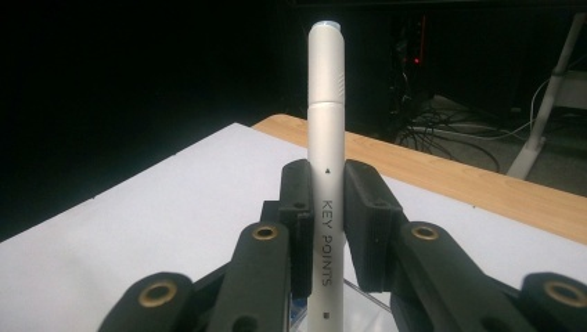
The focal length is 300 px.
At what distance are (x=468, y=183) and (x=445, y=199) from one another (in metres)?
0.071

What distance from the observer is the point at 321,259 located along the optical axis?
0.305 ft

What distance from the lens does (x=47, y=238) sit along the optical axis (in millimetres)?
347

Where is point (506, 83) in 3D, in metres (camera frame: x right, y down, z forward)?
(0.995, -0.385, 1.397)

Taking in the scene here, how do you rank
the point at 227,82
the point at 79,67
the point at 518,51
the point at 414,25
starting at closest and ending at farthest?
the point at 79,67
the point at 227,82
the point at 518,51
the point at 414,25

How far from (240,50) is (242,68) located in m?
0.059

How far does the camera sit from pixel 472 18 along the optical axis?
1.424 metres

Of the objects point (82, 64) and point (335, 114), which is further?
point (82, 64)

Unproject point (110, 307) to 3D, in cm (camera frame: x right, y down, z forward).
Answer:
(-16.1, 12.5, 26.3)

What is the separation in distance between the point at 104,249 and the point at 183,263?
0.100 meters

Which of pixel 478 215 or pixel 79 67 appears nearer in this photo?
pixel 478 215

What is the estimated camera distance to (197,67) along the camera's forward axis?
2.844 ft

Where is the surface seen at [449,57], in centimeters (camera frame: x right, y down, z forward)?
(85.2, -59.4, 163.5)

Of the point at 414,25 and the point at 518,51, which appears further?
the point at 414,25

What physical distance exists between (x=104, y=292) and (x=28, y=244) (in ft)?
0.485

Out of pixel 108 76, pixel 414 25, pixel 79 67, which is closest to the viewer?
pixel 79 67

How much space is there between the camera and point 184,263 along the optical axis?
29.4cm

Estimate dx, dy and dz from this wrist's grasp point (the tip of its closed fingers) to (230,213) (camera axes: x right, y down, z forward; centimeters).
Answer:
(-8.2, 4.9, 23.6)

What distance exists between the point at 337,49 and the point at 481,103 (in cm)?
178.1

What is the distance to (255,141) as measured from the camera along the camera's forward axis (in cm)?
48.1

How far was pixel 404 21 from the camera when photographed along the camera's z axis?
5.598 ft

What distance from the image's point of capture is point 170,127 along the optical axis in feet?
2.669

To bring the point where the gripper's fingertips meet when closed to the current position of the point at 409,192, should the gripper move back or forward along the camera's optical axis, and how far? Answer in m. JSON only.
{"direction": "forward", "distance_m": 0.223}

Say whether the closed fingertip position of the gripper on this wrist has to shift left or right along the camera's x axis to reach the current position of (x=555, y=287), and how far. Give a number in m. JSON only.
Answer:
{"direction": "right", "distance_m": 0.038}

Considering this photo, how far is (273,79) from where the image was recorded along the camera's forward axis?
1198mm

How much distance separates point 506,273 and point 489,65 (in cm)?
153.5

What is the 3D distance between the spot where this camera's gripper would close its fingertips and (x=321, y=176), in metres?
0.020
